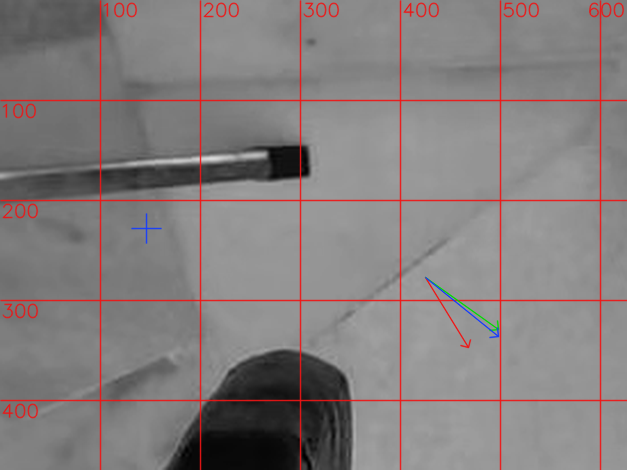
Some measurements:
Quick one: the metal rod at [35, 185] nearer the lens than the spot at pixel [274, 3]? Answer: Yes
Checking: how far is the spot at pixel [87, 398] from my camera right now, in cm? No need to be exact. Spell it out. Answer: Seventy-five centimetres
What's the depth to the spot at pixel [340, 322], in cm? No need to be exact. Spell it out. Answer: Sixty-seven centimetres
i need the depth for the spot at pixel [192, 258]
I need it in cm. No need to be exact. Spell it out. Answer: Seventy centimetres
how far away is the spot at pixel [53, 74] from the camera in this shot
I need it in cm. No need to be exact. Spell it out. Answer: Seventy-one centimetres
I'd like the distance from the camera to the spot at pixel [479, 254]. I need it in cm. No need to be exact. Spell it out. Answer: Sixty-four centimetres
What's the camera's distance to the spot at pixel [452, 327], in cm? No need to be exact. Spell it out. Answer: Sixty-five centimetres
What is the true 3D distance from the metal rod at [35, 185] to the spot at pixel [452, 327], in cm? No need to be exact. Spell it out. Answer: Twenty-eight centimetres
